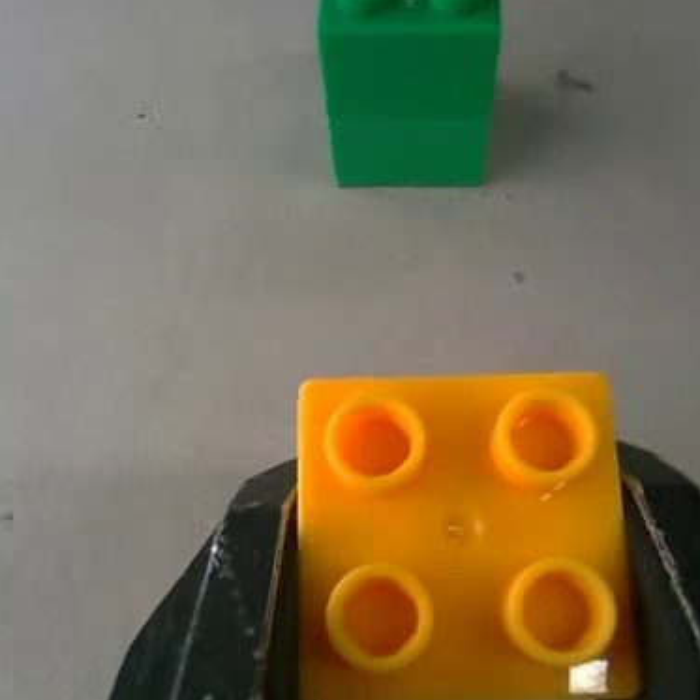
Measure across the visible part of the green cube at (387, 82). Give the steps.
Actual size ≈ 3.0 cm
Opposite edges: (323, 82), (494, 82)
Size in pixels = 494 - 323 = 171 px
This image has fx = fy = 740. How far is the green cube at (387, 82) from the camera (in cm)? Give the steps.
Depth = focal length · actual size / size in pixels = 740 · 3.0 / 171 = 13.0 cm
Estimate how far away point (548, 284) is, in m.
0.138
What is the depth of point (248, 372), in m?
0.135
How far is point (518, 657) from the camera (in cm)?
7.1
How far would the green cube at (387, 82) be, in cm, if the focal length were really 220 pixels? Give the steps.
Depth = focal length · actual size / size in pixels = 220 · 3.0 / 171 = 3.9 cm
